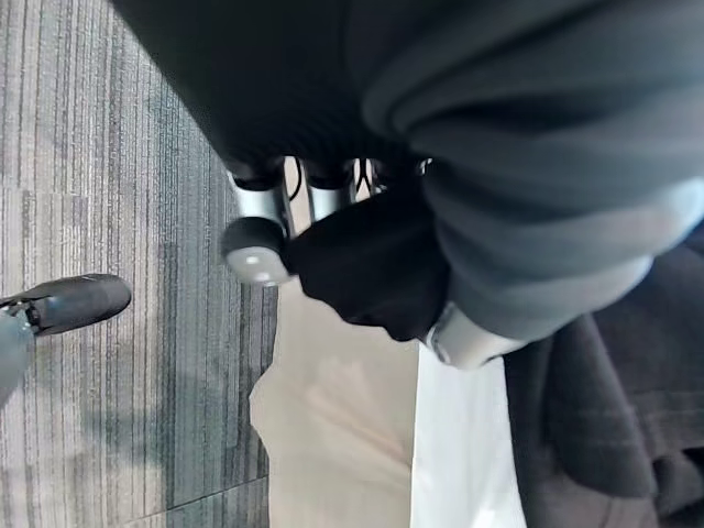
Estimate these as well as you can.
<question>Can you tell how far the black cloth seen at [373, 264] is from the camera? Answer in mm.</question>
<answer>96</answer>
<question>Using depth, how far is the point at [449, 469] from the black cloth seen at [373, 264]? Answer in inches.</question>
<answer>7.3</answer>
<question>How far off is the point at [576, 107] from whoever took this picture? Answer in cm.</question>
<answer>4.6</answer>
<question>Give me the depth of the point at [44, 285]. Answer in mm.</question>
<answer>450</answer>
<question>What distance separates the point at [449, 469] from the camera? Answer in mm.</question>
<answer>217</answer>
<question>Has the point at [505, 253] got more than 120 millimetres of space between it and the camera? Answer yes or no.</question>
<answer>No.</answer>
